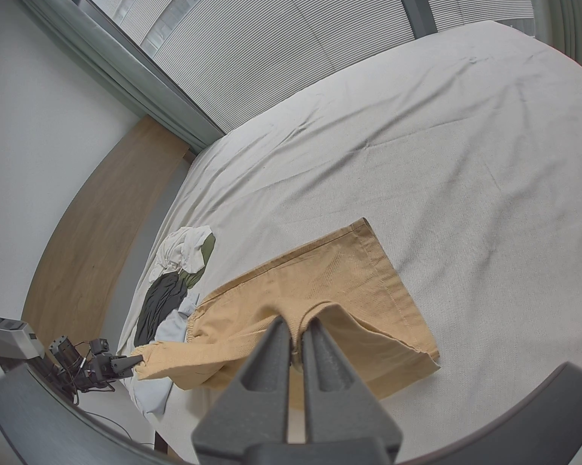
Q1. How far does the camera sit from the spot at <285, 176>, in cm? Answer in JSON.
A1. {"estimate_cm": 51.3}

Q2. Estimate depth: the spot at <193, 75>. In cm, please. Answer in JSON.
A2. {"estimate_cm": 89.8}

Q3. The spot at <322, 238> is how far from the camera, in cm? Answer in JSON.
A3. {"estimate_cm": 33.9}

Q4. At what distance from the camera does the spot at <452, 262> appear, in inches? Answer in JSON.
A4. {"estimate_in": 8.4}

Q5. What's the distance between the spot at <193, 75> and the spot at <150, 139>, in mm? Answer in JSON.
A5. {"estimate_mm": 487}

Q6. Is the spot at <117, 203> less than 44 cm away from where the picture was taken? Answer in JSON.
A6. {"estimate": false}

